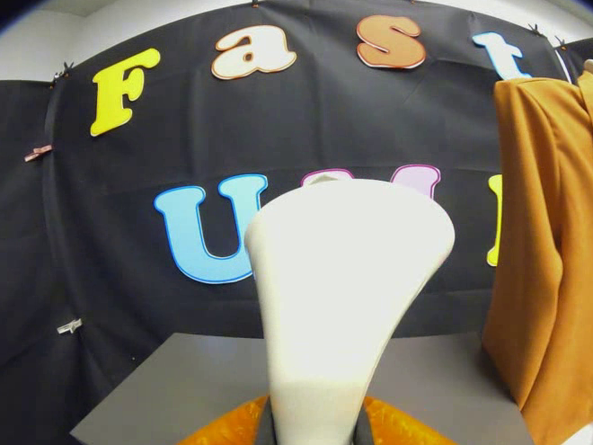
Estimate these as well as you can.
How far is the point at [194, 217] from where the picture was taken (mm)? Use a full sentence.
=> The point at [194, 217] is at a depth of 810mm.
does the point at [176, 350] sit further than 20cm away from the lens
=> yes
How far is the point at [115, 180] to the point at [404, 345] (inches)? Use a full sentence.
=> The 3D distance between the point at [115, 180] and the point at [404, 345] comes to 36.8in.
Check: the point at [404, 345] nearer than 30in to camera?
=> yes
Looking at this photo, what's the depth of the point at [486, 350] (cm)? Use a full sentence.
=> The point at [486, 350] sits 32.5cm from the camera.
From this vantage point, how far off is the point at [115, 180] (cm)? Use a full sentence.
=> The point at [115, 180] sits 80.8cm from the camera.
